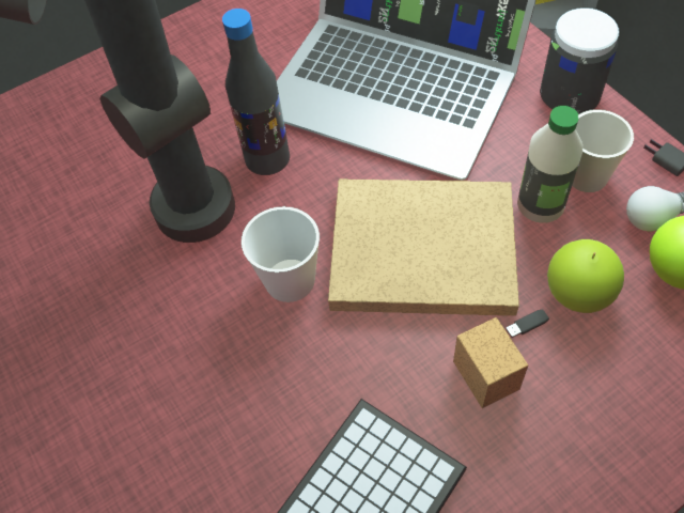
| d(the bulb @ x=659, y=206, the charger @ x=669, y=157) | 11.2 centimetres. |
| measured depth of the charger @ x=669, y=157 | 95.4 centimetres. |
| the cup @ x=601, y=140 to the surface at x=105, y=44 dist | 59.0 centimetres. |
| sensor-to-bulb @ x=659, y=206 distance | 87.5 centimetres. |
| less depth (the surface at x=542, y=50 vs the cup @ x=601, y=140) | The cup @ x=601, y=140. |
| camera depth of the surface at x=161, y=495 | 78.4 centimetres. |
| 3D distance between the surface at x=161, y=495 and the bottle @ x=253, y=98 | 44.1 centimetres. |
